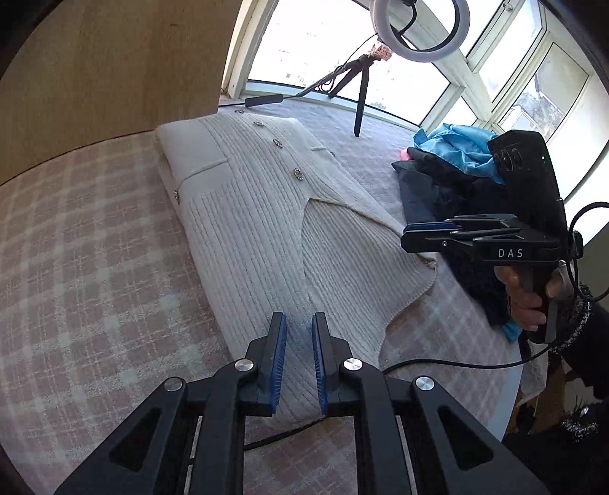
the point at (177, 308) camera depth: 12.5 centimetres
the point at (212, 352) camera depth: 12.0 centimetres
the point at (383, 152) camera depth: 42.6 centimetres
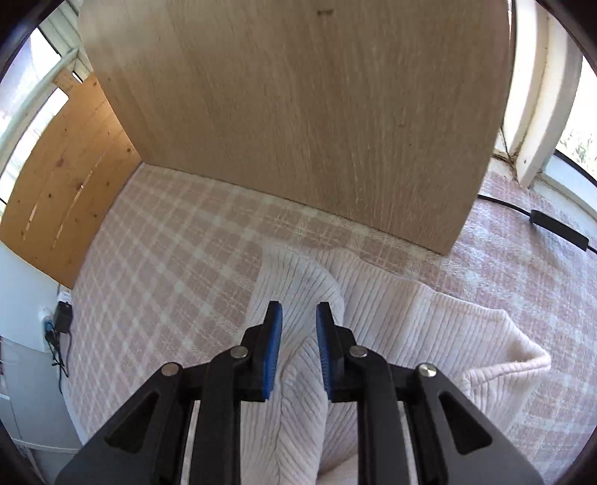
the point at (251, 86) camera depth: 13.5 centimetres
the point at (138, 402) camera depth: 4.7 centimetres
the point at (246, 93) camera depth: 14.3 centimetres
